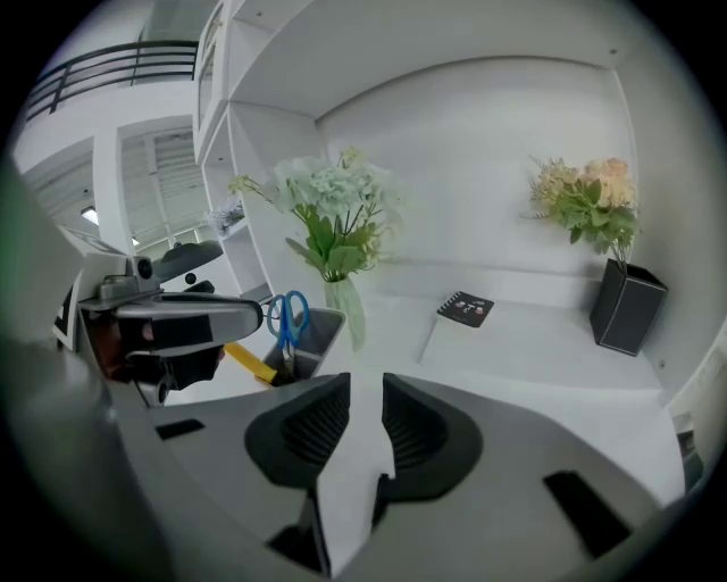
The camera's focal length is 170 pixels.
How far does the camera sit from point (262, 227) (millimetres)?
About 292 mm.

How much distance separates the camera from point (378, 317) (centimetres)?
That's 36.5 cm.

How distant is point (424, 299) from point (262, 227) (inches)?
Roughly 15.0 in in a straight line.

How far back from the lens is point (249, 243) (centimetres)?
49.1 cm.

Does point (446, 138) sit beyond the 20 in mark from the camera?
no

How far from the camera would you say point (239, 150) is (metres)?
Roughly 0.218 m from the viewpoint.

